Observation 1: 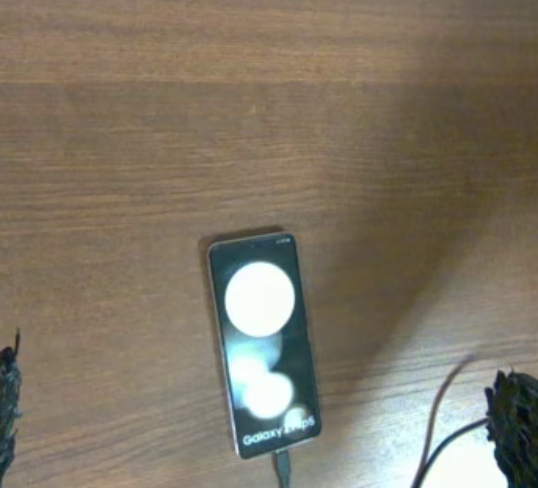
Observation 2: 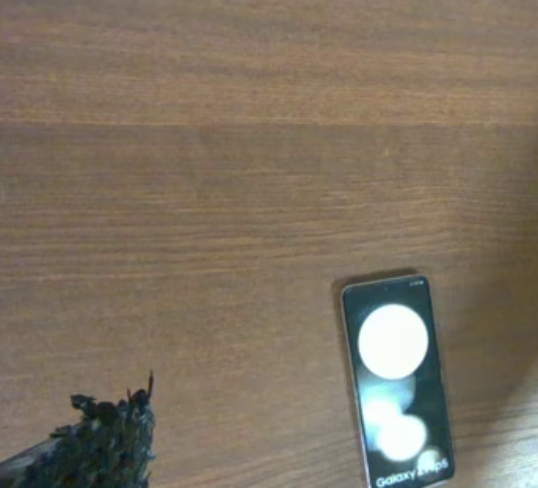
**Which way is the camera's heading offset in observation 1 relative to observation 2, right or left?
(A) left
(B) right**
B

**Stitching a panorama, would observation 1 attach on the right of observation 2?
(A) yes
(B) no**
A

